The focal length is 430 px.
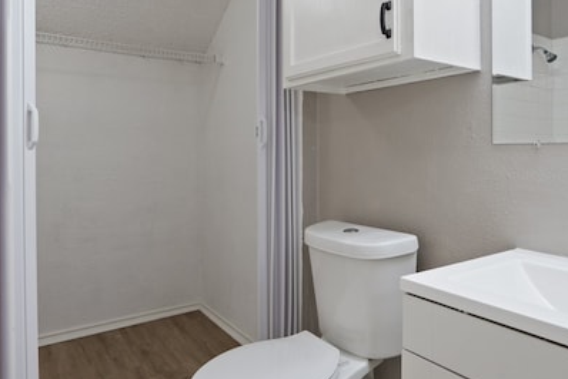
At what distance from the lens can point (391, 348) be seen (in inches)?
54.4

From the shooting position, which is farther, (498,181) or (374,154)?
(374,154)

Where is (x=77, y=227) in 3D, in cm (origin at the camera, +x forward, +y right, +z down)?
(260, -121, 21)

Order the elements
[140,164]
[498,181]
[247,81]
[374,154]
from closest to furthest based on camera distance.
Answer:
[498,181]
[374,154]
[247,81]
[140,164]

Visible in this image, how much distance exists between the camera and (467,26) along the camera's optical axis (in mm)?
1156

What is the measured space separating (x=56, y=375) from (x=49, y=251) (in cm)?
68

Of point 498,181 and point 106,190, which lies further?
point 106,190

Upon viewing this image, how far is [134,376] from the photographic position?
220 centimetres

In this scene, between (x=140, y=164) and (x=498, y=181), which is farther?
(x=140, y=164)

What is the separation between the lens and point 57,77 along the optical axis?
97.4 inches

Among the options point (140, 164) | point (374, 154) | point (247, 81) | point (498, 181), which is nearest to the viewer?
point (498, 181)

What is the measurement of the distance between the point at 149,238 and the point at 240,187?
812 mm

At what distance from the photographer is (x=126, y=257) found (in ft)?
9.00

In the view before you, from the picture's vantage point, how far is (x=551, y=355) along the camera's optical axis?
2.26ft

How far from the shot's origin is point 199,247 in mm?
2997

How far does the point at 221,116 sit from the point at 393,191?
1.40m

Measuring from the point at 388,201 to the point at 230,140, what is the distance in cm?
122

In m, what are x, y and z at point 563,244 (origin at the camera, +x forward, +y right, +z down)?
(1.07, 0.71, 0.14)

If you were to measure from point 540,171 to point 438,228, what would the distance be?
368mm

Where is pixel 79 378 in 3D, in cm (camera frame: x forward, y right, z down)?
(219, -99, 90)

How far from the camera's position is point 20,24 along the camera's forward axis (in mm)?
1224

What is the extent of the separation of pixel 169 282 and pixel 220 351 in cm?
66

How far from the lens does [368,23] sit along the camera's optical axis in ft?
3.73
